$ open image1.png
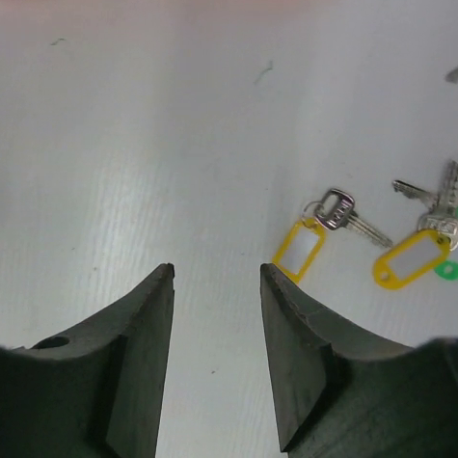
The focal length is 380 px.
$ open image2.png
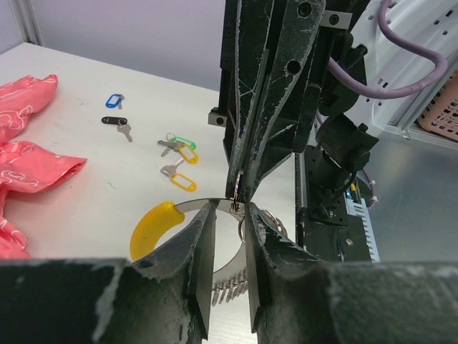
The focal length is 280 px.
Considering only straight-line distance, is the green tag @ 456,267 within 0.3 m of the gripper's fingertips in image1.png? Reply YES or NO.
YES

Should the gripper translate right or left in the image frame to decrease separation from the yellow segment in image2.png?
left

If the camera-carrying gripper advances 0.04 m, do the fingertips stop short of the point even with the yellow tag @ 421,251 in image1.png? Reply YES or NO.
YES

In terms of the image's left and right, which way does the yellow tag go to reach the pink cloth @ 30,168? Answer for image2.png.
left

